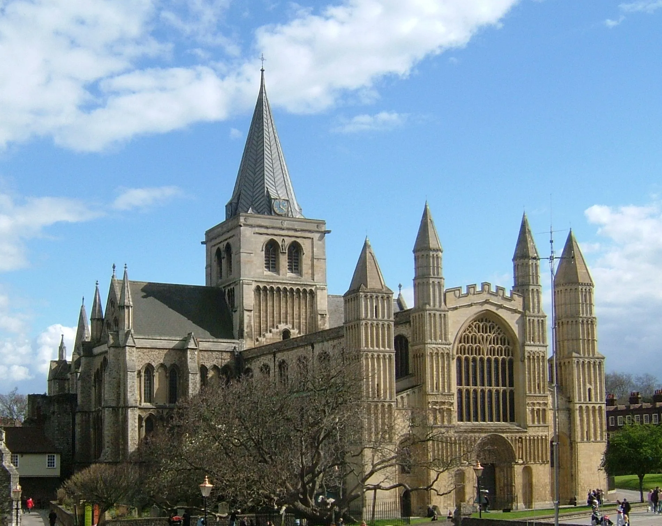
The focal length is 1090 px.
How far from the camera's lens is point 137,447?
68.9 metres

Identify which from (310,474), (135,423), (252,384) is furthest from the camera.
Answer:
(135,423)

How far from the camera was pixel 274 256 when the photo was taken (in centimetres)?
7825

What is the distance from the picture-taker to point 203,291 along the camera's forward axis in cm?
7838

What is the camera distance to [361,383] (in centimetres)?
5662

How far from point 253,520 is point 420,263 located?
65.1 feet

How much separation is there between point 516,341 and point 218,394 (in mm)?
18360

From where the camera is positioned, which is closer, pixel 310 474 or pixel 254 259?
pixel 310 474

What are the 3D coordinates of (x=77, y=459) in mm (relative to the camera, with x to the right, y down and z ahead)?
(-17160, 13297, 73938)

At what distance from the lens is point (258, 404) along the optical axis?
4897cm

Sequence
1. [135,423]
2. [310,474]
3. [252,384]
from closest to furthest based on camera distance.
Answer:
1. [310,474]
2. [252,384]
3. [135,423]

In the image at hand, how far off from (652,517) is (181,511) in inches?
966

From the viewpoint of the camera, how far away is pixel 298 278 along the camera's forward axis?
3083 inches

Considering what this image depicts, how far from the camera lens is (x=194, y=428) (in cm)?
5681

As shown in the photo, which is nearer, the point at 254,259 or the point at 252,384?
the point at 252,384

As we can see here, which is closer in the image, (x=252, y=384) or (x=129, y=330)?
(x=252, y=384)

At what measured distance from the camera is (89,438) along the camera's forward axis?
75000mm

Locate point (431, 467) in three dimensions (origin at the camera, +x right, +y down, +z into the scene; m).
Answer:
(4.91, 9.95, 53.25)

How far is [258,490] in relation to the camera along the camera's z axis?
145 feet

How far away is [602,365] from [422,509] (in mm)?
16324

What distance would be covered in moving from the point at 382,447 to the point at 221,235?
1209 inches

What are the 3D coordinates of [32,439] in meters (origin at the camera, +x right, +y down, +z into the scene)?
(-20.53, 12.12, 75.25)

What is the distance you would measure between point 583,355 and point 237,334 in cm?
2353
